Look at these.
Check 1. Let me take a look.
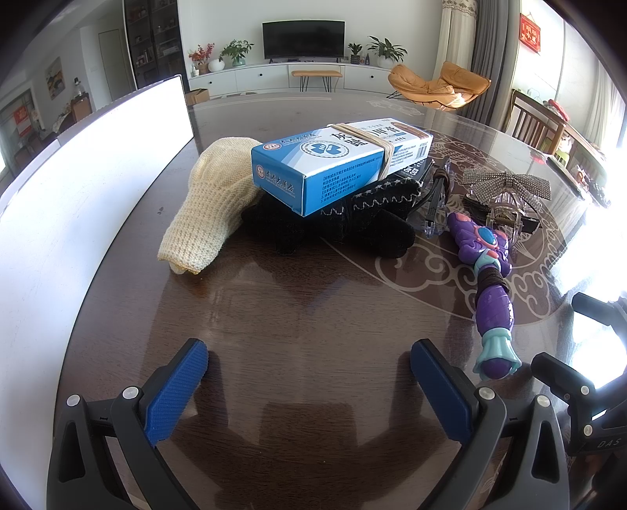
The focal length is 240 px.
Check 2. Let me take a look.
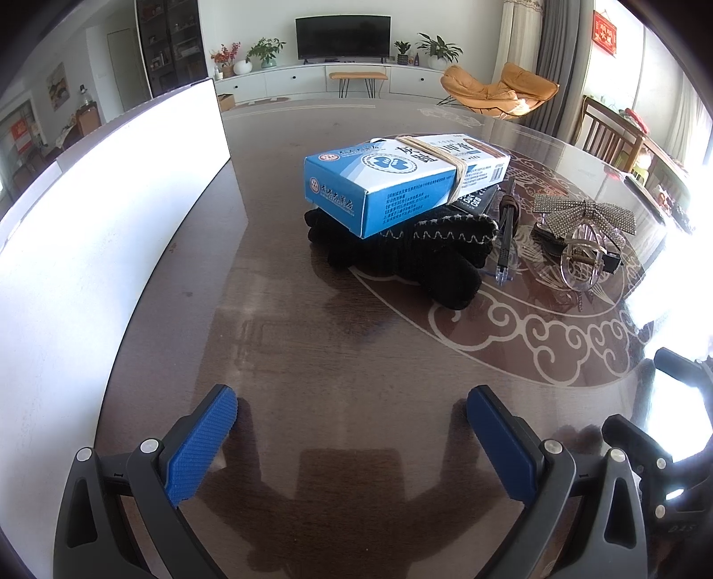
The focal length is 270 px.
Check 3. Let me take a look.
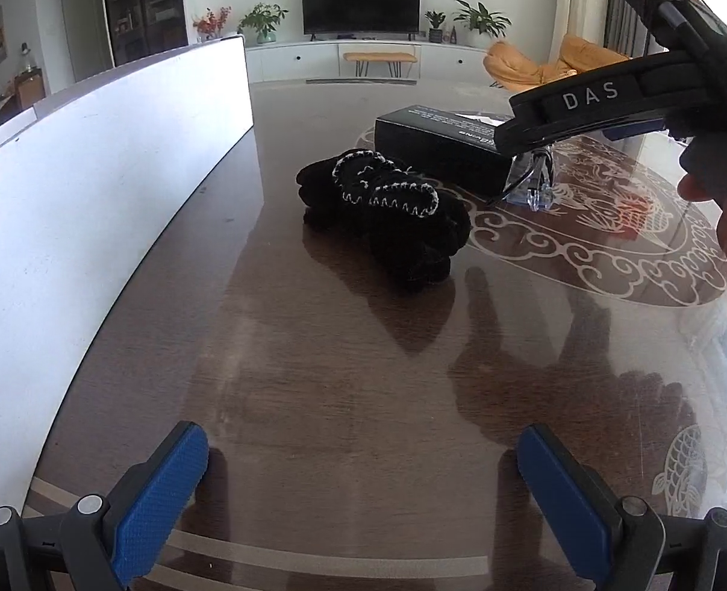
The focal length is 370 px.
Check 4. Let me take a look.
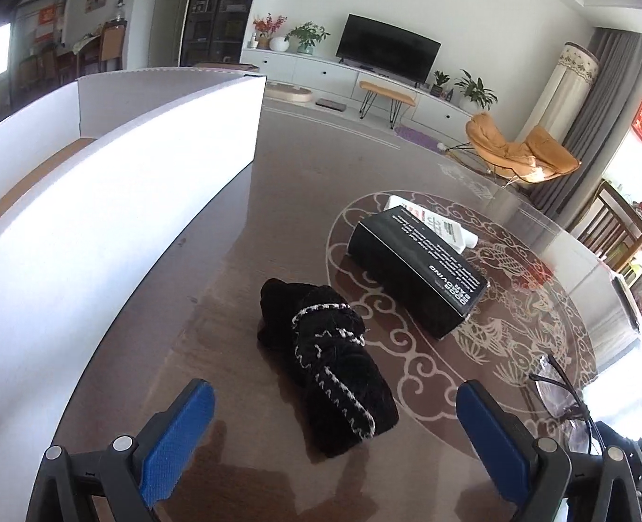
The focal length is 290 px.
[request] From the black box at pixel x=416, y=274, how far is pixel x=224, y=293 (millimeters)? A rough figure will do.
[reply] About 128 mm
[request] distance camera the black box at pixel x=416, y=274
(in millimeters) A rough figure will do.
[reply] About 188 mm
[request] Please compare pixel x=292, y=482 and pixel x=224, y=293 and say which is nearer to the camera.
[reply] Pixel x=292, y=482
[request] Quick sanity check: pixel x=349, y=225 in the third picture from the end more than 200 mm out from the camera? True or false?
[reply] False
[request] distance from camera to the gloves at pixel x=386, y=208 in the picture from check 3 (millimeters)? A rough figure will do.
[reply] About 157 mm
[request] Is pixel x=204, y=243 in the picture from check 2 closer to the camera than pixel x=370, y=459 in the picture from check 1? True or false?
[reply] False
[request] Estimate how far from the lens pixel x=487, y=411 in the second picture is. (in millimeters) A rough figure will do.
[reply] About 83 mm
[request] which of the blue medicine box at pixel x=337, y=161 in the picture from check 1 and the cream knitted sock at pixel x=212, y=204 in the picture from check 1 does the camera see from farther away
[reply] The cream knitted sock
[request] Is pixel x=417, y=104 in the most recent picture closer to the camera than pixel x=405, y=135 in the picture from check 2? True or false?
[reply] False
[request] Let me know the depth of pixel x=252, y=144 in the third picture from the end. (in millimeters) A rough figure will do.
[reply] About 255 mm
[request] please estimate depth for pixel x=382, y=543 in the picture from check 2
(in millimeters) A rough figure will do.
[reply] About 73 mm
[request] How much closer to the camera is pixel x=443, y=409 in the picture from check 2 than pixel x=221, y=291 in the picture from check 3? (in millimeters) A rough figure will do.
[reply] 62 mm
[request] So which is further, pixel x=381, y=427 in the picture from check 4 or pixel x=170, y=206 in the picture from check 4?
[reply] Pixel x=170, y=206 in the picture from check 4
